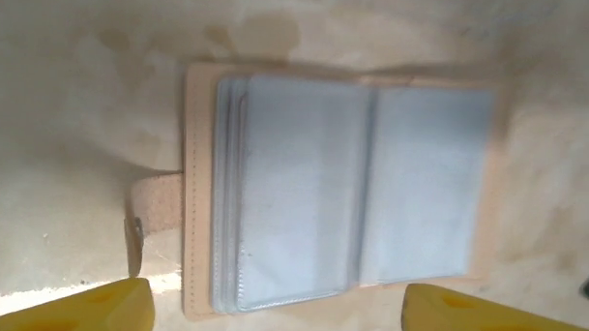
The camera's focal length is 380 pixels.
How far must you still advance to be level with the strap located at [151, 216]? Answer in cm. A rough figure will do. Still 5 centimetres.
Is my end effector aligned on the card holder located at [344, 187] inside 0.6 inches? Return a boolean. false
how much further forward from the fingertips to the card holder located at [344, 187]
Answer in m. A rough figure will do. Approx. 0.08 metres.
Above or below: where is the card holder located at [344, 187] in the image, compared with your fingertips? In the image, the card holder located at [344, 187] is above the fingertips.
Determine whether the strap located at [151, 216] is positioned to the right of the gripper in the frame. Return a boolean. false
